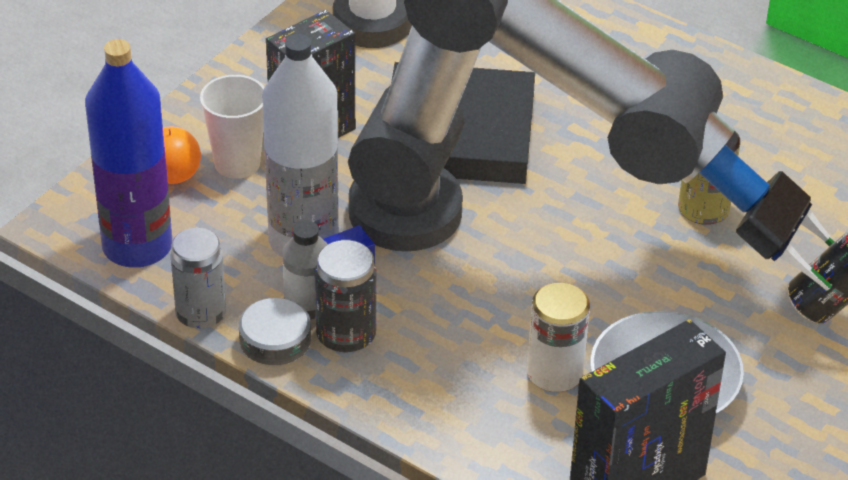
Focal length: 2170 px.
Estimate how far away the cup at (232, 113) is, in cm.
278.7
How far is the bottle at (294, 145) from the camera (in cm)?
258.6
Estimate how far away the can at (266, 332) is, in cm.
253.7
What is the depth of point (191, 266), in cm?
252.2
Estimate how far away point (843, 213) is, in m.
2.765
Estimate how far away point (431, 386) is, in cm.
253.8
